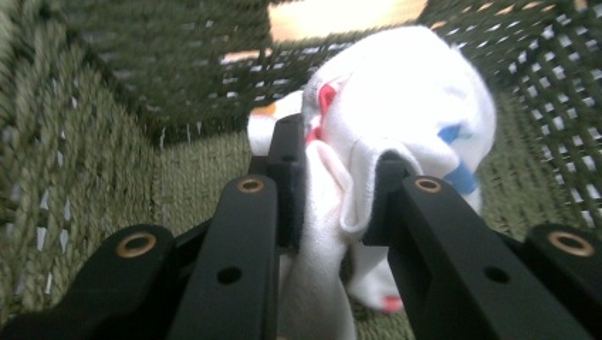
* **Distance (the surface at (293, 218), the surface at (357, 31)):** 12.2 centimeters
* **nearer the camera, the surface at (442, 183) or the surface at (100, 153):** the surface at (442, 183)
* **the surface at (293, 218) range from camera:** 8.7 centimeters
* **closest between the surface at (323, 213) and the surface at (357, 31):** the surface at (323, 213)
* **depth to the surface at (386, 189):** 8.6 centimeters
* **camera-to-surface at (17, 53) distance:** 10.3 centimeters
